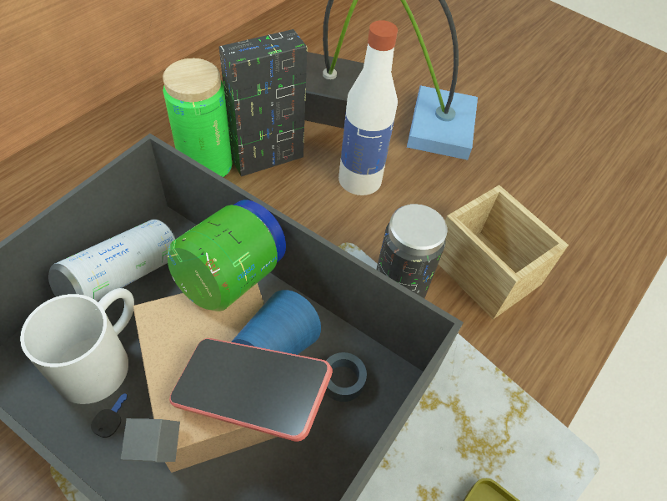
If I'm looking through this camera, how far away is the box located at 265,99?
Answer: 684 millimetres
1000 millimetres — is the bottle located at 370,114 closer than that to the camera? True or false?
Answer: true
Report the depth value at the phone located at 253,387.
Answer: 473 millimetres
